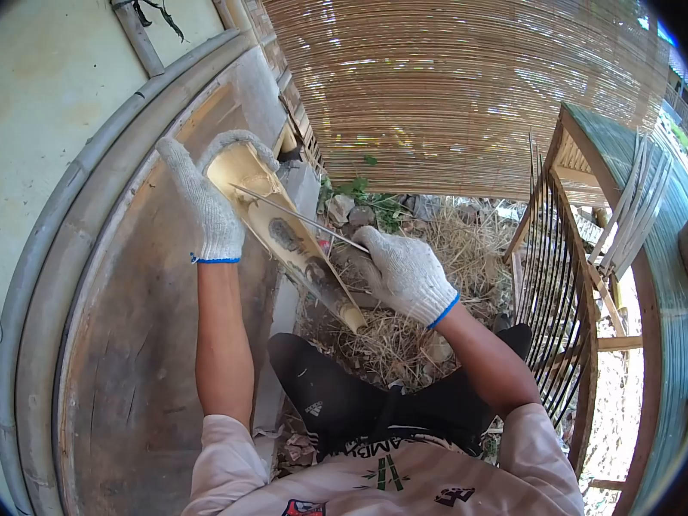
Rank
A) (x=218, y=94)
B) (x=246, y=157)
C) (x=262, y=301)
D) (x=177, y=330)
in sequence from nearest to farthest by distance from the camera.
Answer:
(x=246, y=157)
(x=177, y=330)
(x=218, y=94)
(x=262, y=301)

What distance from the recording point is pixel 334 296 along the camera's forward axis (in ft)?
2.250

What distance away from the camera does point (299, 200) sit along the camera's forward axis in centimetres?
111.5

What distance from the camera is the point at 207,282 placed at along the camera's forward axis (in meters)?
0.260

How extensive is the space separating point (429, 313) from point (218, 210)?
260 millimetres

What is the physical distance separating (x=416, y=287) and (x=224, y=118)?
66.7 centimetres

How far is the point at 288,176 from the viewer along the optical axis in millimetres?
1214

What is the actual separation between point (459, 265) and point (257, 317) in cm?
89.8

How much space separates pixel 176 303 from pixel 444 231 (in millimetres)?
1185

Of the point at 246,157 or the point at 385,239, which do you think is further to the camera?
the point at 385,239

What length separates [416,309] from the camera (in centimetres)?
30.3

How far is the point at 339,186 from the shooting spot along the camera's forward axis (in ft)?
4.565

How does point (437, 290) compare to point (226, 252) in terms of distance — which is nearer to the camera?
point (226, 252)

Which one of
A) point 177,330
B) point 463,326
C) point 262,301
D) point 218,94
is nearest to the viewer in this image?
point 463,326

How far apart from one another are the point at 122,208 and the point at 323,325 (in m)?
0.906

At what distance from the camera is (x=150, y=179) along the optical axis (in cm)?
39.3

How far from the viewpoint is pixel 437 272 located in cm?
31.7

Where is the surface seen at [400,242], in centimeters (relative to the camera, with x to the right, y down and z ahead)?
(6.8, -1.9, 31.3)

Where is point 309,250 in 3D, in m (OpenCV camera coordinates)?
(-0.063, -0.013, 0.476)

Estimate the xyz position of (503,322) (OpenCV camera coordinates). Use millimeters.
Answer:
(666, 268, 930)

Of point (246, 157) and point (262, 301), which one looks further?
point (262, 301)

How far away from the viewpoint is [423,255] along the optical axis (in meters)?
0.313

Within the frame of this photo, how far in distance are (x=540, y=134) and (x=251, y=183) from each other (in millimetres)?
1049
